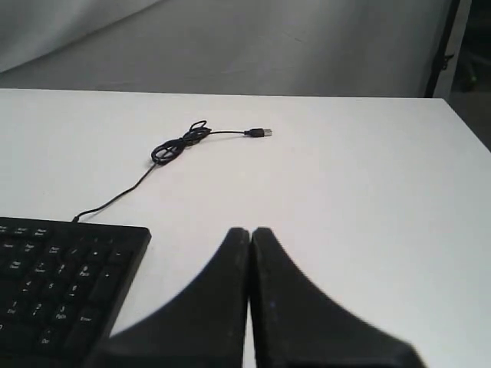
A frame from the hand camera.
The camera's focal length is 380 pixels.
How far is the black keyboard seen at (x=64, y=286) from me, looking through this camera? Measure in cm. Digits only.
27.8
